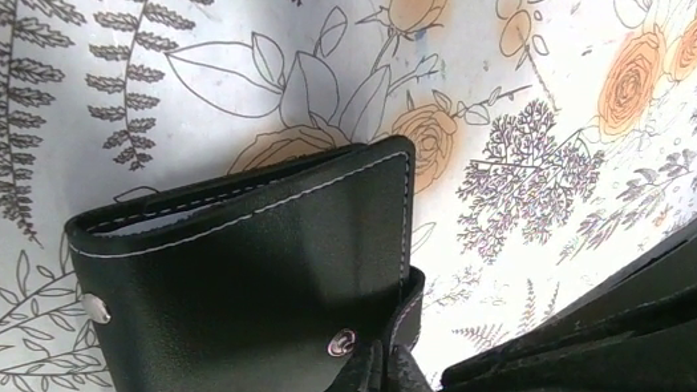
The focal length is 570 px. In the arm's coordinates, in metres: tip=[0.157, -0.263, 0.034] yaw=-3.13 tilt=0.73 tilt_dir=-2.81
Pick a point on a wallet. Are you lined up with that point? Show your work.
Wallet: at (244, 270)
Where the gripper would land if lowered straight down: (359, 335)
Error right in the image ≈ -0.029 m
Error up in the image ≈ 0.035 m
Image right, in the arm's axes = (cos(yaw), sin(yaw)) = (cos(-3.13), sin(-3.13)) = (-1.000, -0.012)
Image up, in the arm's axes = (-sin(yaw), cos(yaw)) = (0.012, -1.000)
Move = error right × image right + error up × image up = -0.029 × (-1.000, -0.012) + 0.035 × (0.012, -1.000) = (0.029, -0.035) m
Goal = tip + move = (0.157, -0.263) + (0.029, -0.035) = (0.186, -0.298) m
Distance to move = √(0.029² + (-0.035)²) = 0.045 m
Lined up (within 0.02 m)? 0.045 ≥ 0.02, so no
